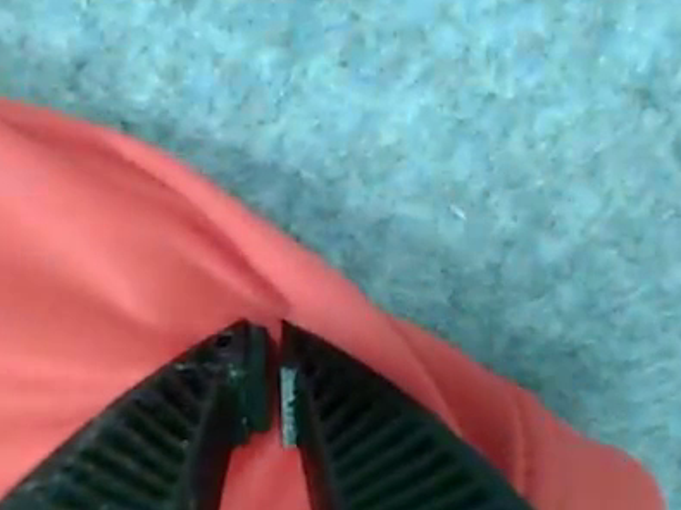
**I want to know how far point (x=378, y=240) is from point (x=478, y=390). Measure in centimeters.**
roughly 2.7 cm

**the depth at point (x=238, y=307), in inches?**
It's 4.6 in away.

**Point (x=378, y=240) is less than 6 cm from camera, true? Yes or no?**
no

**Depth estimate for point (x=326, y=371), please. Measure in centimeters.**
Approximately 11.3 cm.

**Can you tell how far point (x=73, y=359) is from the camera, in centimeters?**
Looks like 11.4 cm.

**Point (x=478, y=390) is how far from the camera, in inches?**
4.7 in, roughly.

